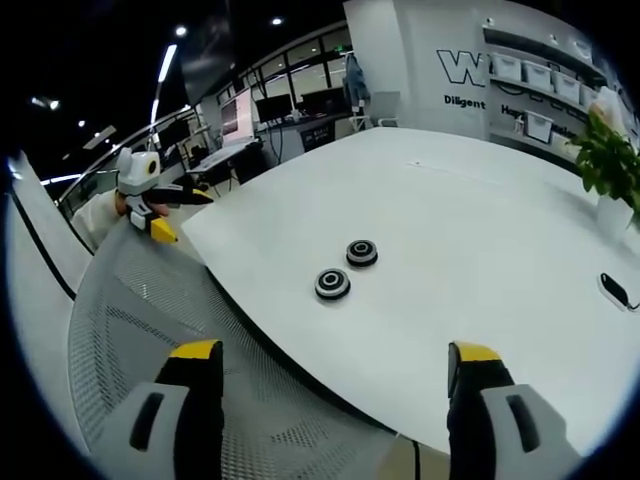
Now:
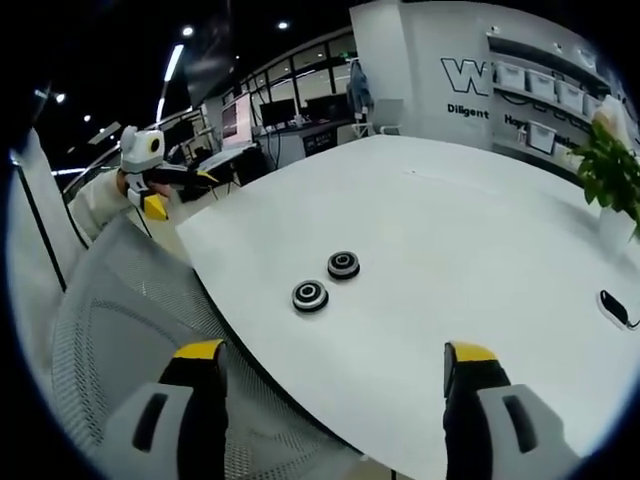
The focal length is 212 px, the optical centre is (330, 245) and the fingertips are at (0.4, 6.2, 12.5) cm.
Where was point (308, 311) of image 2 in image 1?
[331, 299]
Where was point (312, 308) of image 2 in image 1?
[335, 296]
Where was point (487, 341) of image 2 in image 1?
[492, 333]
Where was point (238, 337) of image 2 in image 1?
[259, 329]
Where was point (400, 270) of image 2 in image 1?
[415, 257]
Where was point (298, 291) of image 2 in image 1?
[321, 279]
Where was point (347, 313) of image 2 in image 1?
[367, 302]
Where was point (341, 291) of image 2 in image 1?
[361, 279]
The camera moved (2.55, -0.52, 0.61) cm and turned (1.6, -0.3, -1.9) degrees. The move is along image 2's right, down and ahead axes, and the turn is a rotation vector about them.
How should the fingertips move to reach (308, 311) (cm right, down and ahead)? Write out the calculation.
In image 1: (331, 299)
Lens distortion: small
Without the rotation = (331, 299) rotated by (-1.6, 0.3, 1.9) degrees = (330, 305)
Disparity in x = 330 - 308 = 22 px
Pixels from centre = 330 - 330 = 0 px
Depth = (focal length · move right - pixels from centre · move ahead) / disparity = (212 · 2.55 - 0 · 0.61) / 22 = (540.6 - 0) / 22 = 540.6 / 22 = 24.6 cm
Right of the camera ≈ -2.6 cm
Down from the camera ≈ 7.9 cm
Offset = (right, down, depth) - fingertips = (-2.6, 7.9, 24.6) - (0.4, 6.2, 12.5) = (-3.0, 1.7, 12.1) cm
Between the fingers? no
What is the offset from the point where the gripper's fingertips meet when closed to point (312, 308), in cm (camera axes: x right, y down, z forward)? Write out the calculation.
In image 1: (335, 296)
Lens distortion: small
Without the rotation = (335, 296) rotated by (-1.6, 0.3, 1.9) degrees = (334, 302)
Disparity in x = 334 - 312 = 22 px
Pixels from centre = 334 - 330 = 4 px
Depth = (focal length · move right - pixels from centre · move ahead) / disparity = (212 · 2.55 - 4 · 0.61) / 22 = (540.6 - 2.44) / 22 = 538.16 / 22 = 24.5 cm
Right of the camera ≈ -2.1 cm
Down from the camera ≈ 7.5 cm
Offset = (right, down, depth) - fingertips = (-2.1, 7.5, 24.5) - (0.4, 6.2, 12.5) = (-2.5, 1.3, 12.0) cm
Between the fingers? no
